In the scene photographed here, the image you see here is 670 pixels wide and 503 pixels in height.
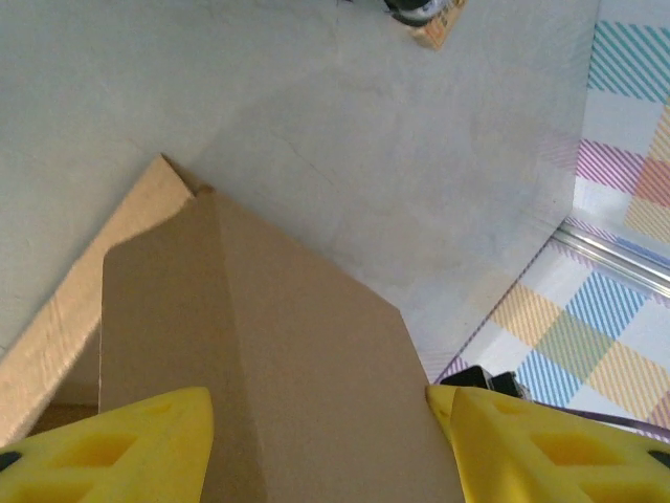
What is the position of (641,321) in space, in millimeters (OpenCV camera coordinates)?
(503, 110, 655)

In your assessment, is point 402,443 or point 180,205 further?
point 402,443

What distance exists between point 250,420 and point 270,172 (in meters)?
0.151

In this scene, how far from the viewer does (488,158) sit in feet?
1.295

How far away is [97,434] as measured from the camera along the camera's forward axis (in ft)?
0.230

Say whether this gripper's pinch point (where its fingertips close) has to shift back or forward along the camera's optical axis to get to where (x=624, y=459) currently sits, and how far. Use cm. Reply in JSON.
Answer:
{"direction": "back", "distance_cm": 3.2}

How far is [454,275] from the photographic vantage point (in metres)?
0.490

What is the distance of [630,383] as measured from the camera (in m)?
0.628

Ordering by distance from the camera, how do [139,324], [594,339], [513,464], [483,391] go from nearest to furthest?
[513,464]
[483,391]
[139,324]
[594,339]

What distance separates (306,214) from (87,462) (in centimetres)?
20.4

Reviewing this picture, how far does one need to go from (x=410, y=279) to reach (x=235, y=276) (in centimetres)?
30.5

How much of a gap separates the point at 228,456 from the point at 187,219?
3.27 inches

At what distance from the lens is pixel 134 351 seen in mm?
130

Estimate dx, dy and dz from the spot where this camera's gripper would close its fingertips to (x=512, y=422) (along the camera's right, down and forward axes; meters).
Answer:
(0.031, -0.005, -0.021)

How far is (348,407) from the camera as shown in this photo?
0.152 m

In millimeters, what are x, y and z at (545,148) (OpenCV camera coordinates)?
(253, -122, 477)

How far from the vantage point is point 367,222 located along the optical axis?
314 mm

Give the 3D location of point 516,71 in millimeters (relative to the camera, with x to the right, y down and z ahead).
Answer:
(159, -154, 346)

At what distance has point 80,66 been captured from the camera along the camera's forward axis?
0.476 feet

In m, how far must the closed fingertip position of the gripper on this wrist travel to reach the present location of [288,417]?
0.029

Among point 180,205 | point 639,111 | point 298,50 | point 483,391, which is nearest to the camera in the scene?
point 483,391

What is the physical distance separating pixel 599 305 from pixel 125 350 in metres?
0.766

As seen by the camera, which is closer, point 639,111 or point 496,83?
point 496,83

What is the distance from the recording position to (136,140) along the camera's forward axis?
17.1 centimetres

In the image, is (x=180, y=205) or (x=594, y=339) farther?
(x=594, y=339)

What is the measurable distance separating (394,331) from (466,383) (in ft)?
0.406

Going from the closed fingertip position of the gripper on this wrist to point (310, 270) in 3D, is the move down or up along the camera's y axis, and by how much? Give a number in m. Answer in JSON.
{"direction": "up", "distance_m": 0.027}
